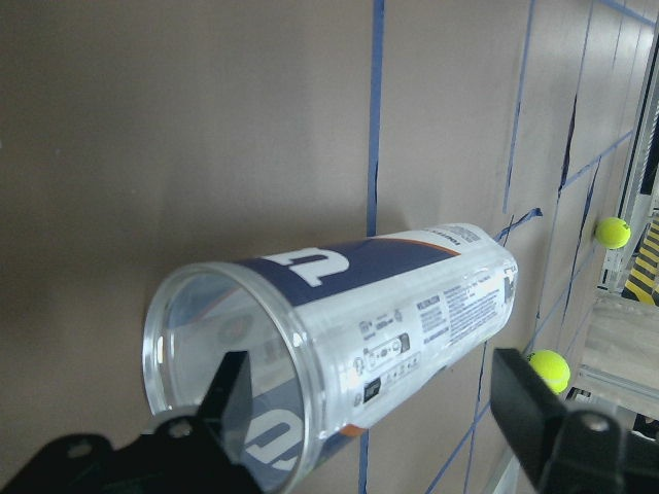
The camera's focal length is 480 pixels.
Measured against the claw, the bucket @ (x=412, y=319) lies right.
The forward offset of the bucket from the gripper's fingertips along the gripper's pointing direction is 2 centimeters.
